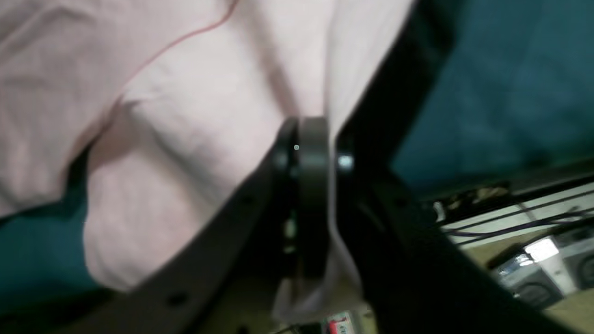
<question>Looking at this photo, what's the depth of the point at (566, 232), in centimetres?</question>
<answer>70.4</answer>
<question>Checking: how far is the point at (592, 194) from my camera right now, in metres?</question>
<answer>0.685</answer>
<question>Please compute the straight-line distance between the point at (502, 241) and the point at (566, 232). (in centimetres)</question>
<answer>11.8</answer>
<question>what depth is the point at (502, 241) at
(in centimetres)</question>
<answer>75.0</answer>
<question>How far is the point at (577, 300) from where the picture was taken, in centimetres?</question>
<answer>72.1</answer>
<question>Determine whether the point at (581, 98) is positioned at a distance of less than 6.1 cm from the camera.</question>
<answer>no</answer>
